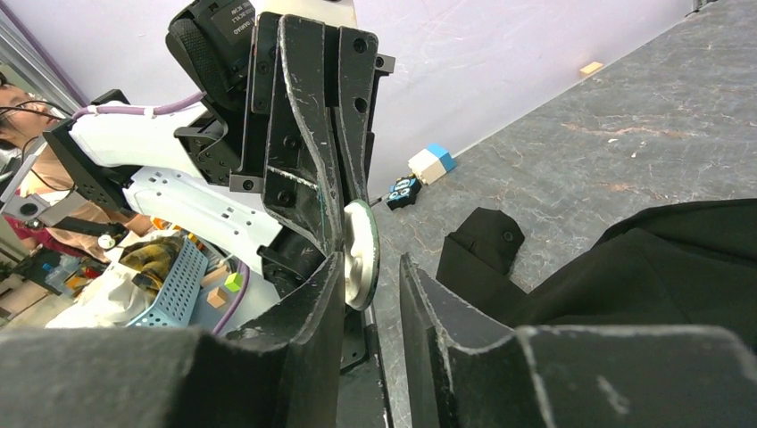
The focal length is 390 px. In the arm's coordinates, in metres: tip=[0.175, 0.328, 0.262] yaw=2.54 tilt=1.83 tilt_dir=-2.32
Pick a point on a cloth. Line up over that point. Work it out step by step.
Cloth: at (666, 272)
Going straight down, the gripper lands at: (372, 258)
Gap right in the picture ≈ 0.129 m
Gap up in the picture ≈ 0.069 m (as if seen from straight overhead; perspective puts the point's pixel below the landing spot)
Picture right, in the arm's axes = (cos(yaw), sin(yaw)) = (cos(2.54), sin(2.54)) = (-0.824, 0.566)
Picture up, in the arm's axes = (-sin(yaw), cos(yaw)) = (-0.566, -0.824)
Move = gap right × picture right + gap up × picture up = 0.129 × (-0.824, 0.566) + 0.069 × (-0.566, -0.824) = (-0.145, 0.016) m
Goal = tip + move = (0.175, 0.328) + (-0.145, 0.016) = (0.030, 0.344) m
Distance to move = √((-0.145)² + 0.016²) = 0.146 m
Lined up before the move (within 0.02 m)? 0.146 ≥ 0.02, so no
